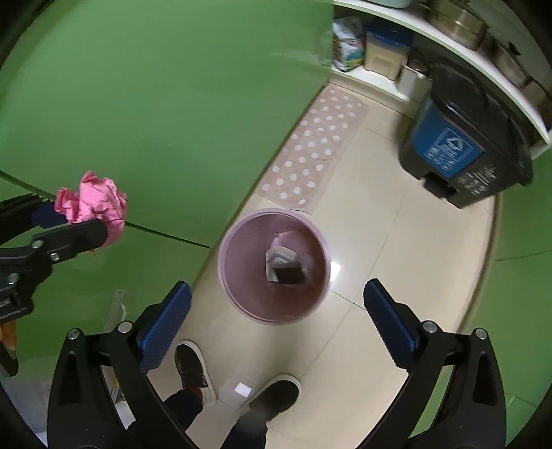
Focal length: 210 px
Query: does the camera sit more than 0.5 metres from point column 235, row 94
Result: no
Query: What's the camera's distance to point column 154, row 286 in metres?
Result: ~0.429 metres
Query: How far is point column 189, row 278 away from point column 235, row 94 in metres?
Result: ~0.500 metres
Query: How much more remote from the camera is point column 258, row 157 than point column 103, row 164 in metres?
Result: ~0.397 metres
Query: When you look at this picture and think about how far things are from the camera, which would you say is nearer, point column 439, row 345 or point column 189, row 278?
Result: point column 439, row 345
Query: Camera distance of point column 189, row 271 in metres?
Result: ~0.564 metres
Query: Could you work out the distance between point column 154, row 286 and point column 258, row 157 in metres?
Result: ~0.443 metres
